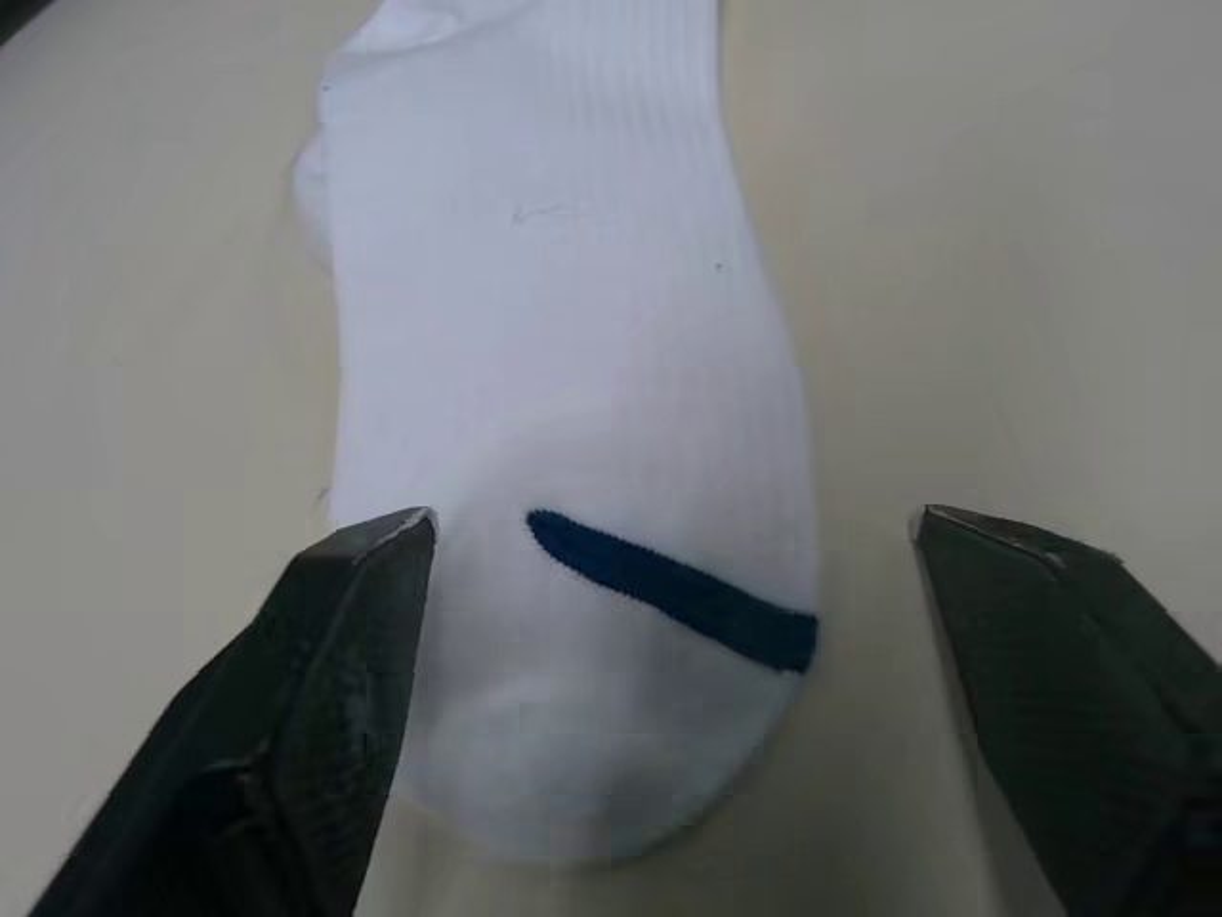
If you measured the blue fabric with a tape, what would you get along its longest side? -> 0.040 meters
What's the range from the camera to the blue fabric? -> 0.095 meters
